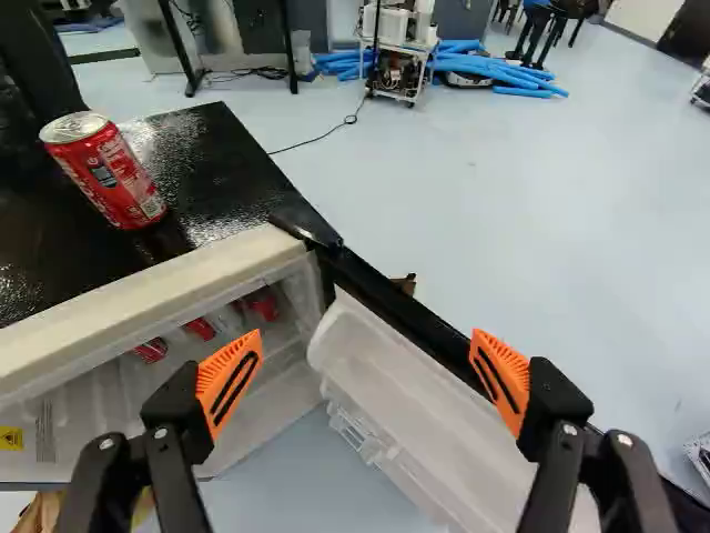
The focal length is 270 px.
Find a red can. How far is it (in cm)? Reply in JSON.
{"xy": [87, 144], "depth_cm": 21.8}
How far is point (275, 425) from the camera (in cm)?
84.0
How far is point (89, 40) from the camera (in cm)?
311.7
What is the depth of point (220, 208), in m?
0.320
